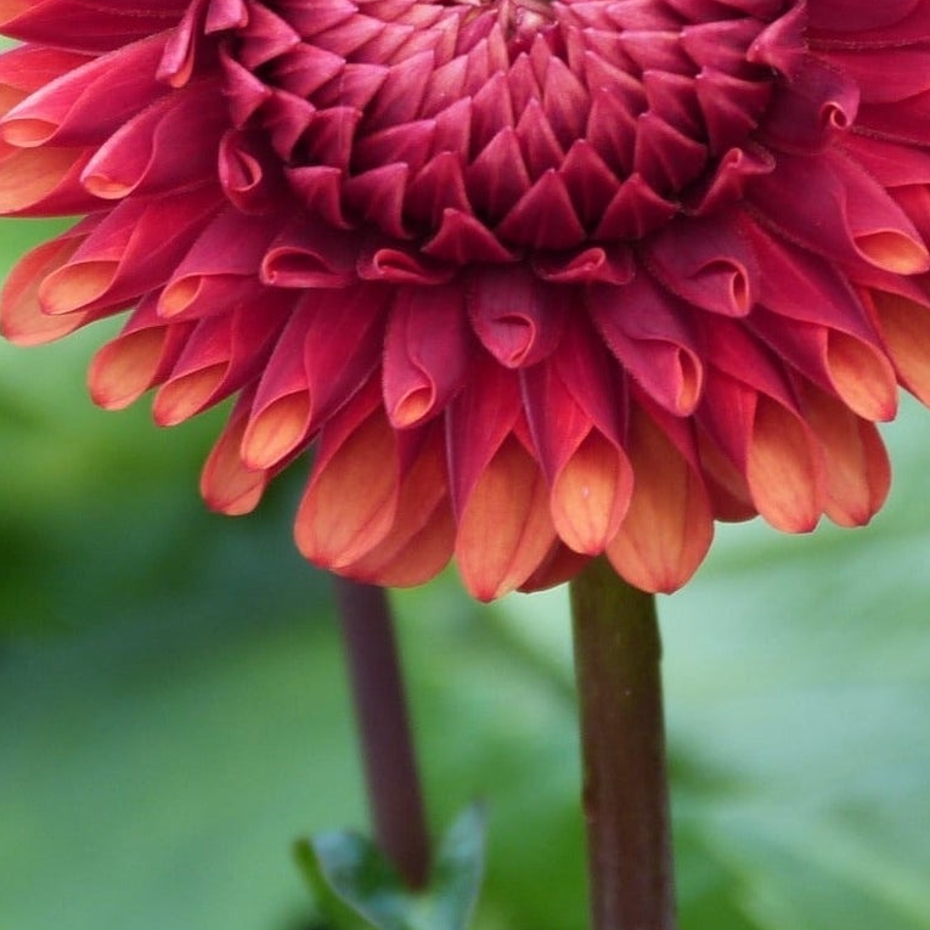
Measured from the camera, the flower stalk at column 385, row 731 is 30 centimetres away.
